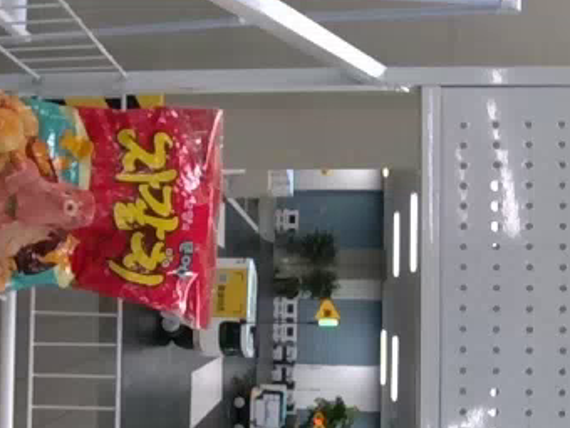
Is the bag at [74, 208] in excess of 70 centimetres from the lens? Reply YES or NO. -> NO
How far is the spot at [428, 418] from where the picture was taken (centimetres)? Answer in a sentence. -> The distance between the lens and the spot at [428, 418] is 51 centimetres.
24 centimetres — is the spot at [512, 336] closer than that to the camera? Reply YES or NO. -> NO
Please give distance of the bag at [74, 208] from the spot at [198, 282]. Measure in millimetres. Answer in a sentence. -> A string stretched from the bag at [74, 208] to the spot at [198, 282] would measure 120 millimetres.
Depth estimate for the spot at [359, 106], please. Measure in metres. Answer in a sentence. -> Relative to the camera, the spot at [359, 106] sits at a depth of 1.60 metres.
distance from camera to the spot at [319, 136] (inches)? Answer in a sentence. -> The distance from the camera to the spot at [319, 136] is 74 inches.
